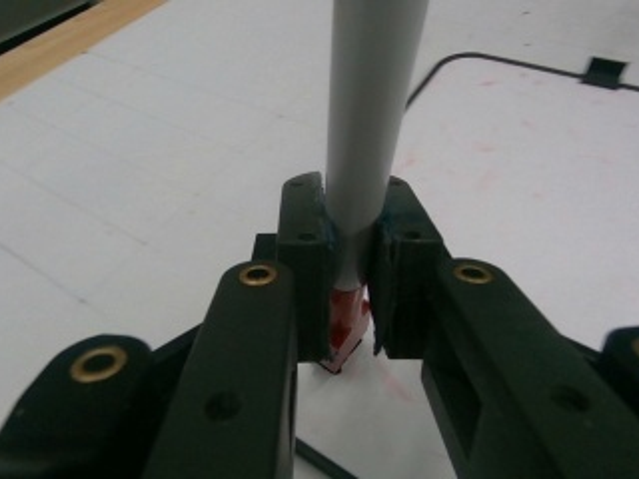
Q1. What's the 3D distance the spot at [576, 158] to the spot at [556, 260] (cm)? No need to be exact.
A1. About 5 cm

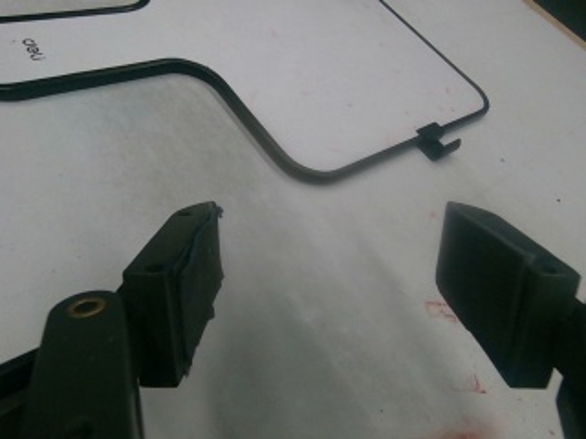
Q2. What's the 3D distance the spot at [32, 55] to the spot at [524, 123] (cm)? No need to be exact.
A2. About 27 cm

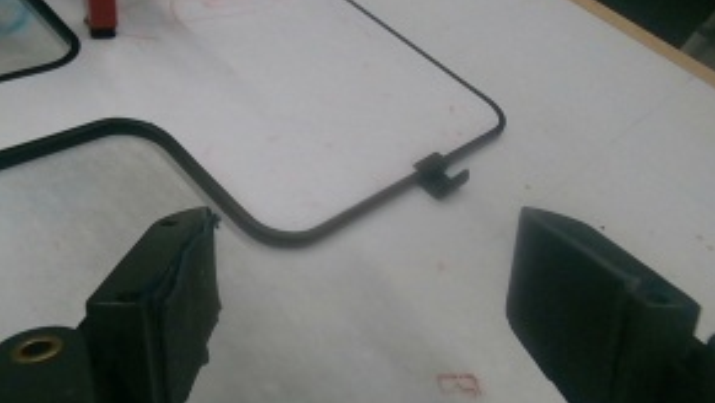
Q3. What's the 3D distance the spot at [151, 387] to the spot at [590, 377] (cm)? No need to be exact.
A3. About 6 cm

